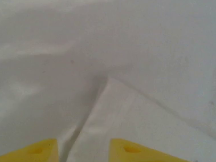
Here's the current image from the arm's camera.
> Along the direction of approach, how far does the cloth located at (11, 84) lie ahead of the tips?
Approximately 1.6 inches.
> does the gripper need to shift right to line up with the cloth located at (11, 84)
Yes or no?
No.
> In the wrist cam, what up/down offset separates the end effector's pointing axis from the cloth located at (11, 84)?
Up by 0.3 inches.
